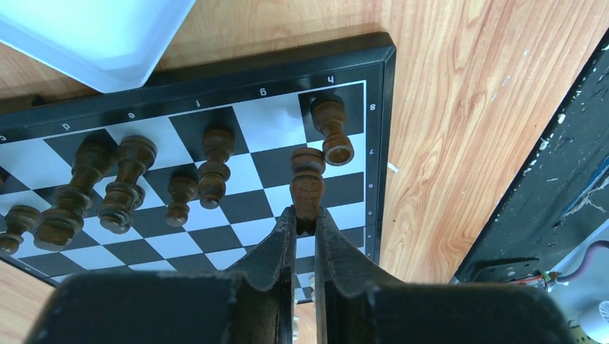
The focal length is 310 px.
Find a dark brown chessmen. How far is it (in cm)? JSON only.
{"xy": [218, 140], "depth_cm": 15.3}
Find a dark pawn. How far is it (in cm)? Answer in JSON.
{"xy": [182, 184], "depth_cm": 17.5}
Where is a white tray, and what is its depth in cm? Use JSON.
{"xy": [100, 39], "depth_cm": 13.1}
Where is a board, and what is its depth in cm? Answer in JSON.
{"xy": [248, 96], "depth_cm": 14.5}
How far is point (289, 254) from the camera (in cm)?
8.7
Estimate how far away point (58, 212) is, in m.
0.126
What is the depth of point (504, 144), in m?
0.213
